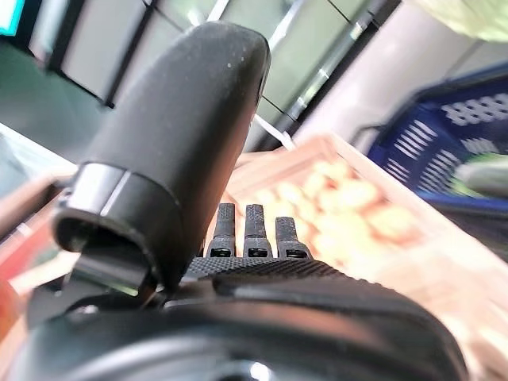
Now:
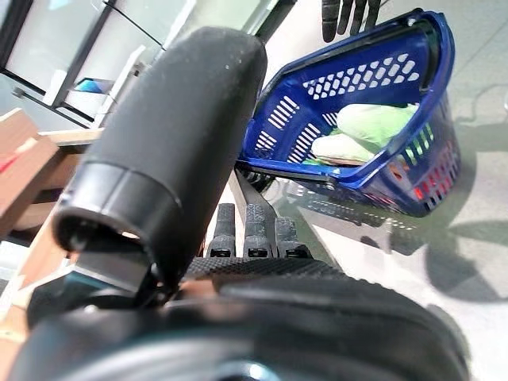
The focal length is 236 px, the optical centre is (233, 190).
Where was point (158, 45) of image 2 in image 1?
hidden
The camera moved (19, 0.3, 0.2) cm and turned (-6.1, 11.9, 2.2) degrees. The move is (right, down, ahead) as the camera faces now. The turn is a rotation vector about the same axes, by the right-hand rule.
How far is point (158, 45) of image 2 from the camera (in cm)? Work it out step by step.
In image 1: hidden, so can't triangulate
Depth ≈ 168.0 cm
